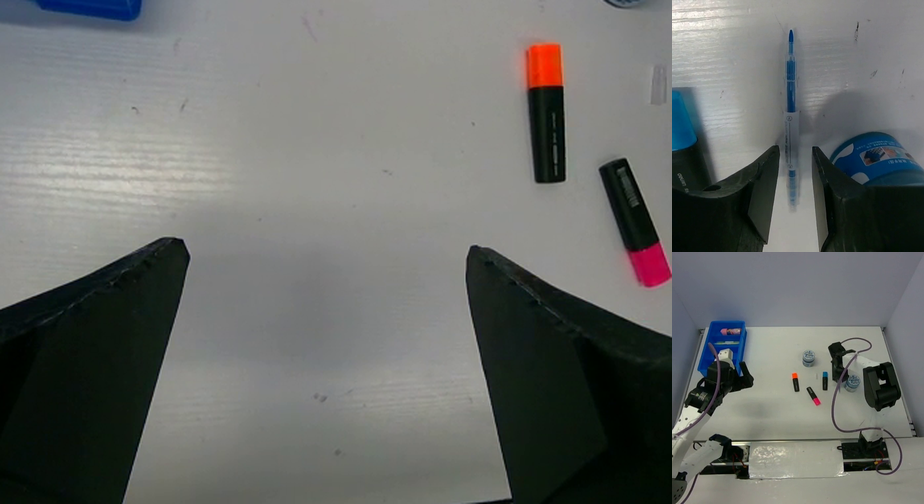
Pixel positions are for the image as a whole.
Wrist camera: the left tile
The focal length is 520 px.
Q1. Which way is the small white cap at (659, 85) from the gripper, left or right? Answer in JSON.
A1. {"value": "right"}

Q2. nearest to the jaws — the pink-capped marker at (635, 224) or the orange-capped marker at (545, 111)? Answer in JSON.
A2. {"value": "orange-capped marker"}

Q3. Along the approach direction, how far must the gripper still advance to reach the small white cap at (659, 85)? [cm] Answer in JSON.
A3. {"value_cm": 26.9}

